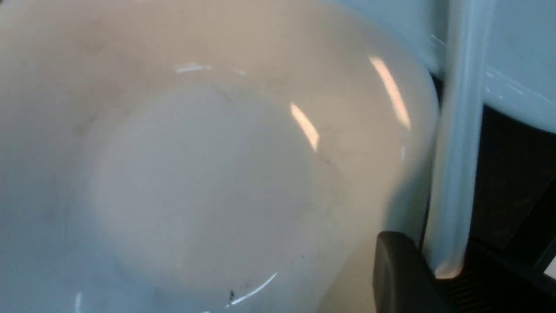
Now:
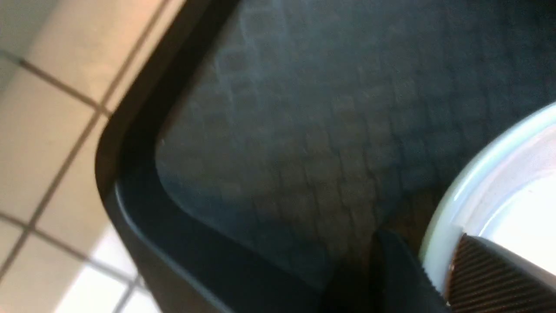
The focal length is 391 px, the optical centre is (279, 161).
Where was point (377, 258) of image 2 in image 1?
on the gripper
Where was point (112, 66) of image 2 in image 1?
out of view
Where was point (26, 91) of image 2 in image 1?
out of view
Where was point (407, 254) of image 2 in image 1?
on the gripper
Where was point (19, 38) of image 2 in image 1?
out of view
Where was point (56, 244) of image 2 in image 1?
out of view
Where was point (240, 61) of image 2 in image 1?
out of view
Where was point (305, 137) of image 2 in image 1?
out of view
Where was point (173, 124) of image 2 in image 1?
out of view
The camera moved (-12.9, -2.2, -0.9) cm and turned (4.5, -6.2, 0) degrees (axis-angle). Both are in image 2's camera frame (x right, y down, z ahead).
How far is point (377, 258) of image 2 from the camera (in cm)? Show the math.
Match in image 1: it moves with the camera, so can't triangulate
Depth by eye ≈ 10.4 cm
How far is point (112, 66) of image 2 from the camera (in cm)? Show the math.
Match in image 1: out of view, so can't triangulate
Depth by eye ≈ 11.9 cm
